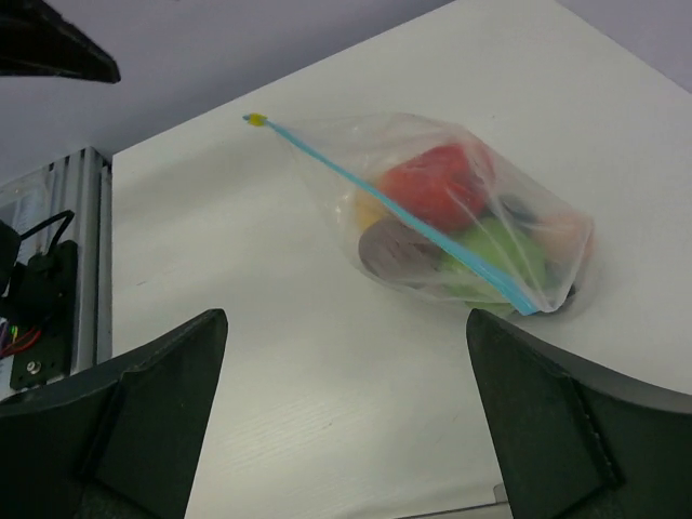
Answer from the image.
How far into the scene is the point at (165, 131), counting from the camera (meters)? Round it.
0.67 m
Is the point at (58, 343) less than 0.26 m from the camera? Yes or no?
No
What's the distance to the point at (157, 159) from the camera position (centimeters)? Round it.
64 cm
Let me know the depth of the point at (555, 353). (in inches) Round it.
4 in
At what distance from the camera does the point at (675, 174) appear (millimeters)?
408 mm
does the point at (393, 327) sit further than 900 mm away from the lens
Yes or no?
No
